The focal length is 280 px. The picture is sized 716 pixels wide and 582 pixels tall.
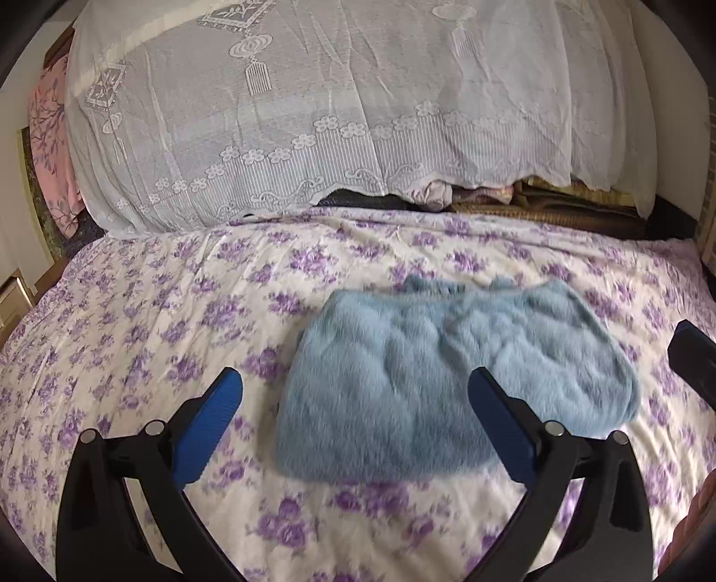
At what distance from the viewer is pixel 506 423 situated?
0.242 ft

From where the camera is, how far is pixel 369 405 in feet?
0.66

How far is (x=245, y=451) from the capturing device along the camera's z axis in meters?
0.19

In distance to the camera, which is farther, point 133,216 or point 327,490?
point 133,216

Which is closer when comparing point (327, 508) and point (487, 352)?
point (327, 508)

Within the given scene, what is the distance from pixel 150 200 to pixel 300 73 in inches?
20.27

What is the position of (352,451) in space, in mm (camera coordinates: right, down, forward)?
(-2, 115, 178)

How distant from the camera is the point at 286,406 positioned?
20.6cm

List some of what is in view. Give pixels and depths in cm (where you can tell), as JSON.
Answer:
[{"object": "white lace cloth", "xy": [336, 112]}, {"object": "bedspread", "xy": [157, 314], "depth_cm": 34.3}, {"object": "folded light-blue fleece garment", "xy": [448, 390], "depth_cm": 20.6}, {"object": "pink flowered fabric", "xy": [49, 148]}]

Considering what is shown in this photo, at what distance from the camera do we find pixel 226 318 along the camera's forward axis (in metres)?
0.33

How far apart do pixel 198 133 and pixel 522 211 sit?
0.78 m

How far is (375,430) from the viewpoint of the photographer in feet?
0.61

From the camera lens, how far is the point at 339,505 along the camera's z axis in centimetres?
16.3

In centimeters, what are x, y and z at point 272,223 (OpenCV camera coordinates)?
(-17.9, -15.4, 56.7)

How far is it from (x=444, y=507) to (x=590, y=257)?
0.46 m

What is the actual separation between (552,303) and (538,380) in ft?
0.41

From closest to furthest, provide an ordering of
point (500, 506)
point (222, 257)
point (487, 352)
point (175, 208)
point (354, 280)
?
point (500, 506) → point (487, 352) → point (354, 280) → point (222, 257) → point (175, 208)

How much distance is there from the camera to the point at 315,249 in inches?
17.28
